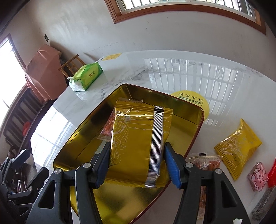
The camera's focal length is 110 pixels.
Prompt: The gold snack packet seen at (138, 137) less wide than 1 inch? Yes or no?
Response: no

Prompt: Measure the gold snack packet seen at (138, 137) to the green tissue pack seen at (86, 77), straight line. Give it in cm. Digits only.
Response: 36.9

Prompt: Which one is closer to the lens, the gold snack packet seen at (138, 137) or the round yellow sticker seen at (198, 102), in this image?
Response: gold snack packet

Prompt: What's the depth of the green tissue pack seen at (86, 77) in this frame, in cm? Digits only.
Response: 35.9

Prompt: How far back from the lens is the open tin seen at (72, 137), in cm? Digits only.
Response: 17.4

